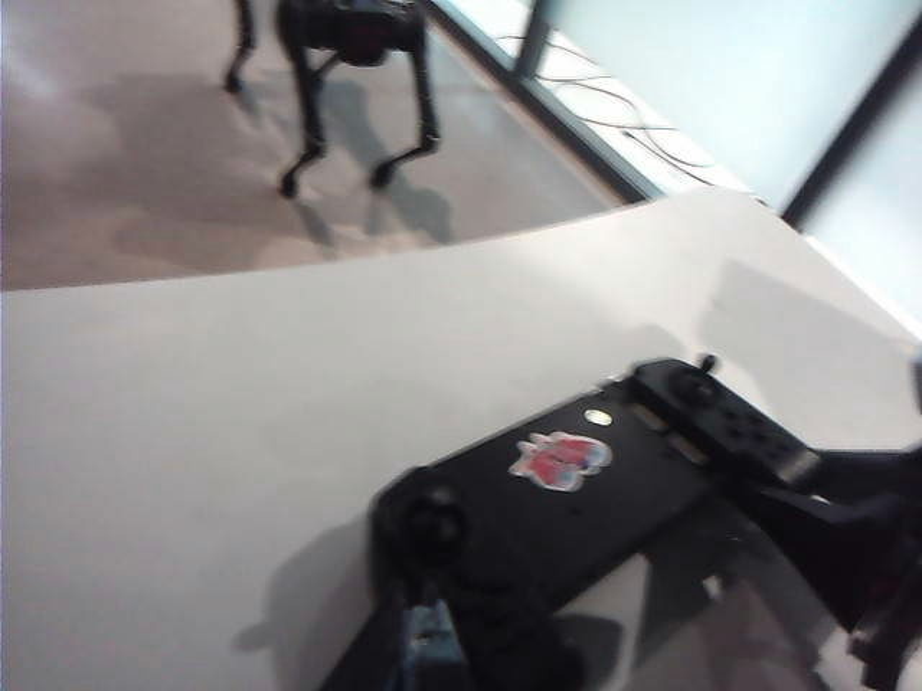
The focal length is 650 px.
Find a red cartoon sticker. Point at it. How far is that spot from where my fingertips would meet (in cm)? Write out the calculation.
Where the fingertips would meet: pixel (409, 609), depth ≈ 9.5 cm
Red cartoon sticker: pixel (555, 459), depth ≈ 32.3 cm
Ahead = object depth - fingertip depth = 32.3 - 9.5 = 22.8 cm
Right of the fingertips ≈ 5.0 cm
Down from the fingertips ≈ 1.8 cm
Distance = sqrt(ahead^2 + right^2 + down^2) = sqrt(22.8^2 + 5.0^2 + 1.8^2) = 23.4 cm
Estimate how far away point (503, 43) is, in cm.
212.6
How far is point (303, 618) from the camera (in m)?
0.262
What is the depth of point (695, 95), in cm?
159.7
